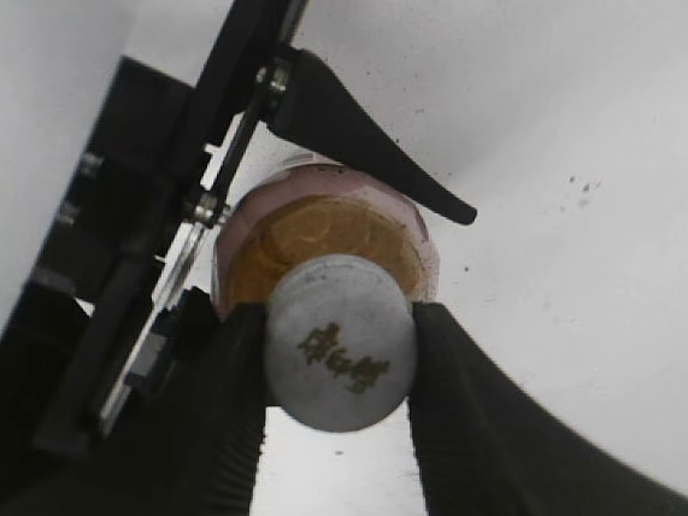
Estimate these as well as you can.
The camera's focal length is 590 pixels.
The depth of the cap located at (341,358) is 0.107 m.
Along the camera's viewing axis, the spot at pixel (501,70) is 0.304 m out.
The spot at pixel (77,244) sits 0.138 m from the camera.
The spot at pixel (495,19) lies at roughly 0.298 m from the camera.
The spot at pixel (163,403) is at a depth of 0.083 m.
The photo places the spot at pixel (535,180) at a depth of 0.319 m.
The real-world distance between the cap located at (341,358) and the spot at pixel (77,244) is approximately 0.071 m.
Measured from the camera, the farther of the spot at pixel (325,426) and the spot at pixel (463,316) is the spot at pixel (463,316).
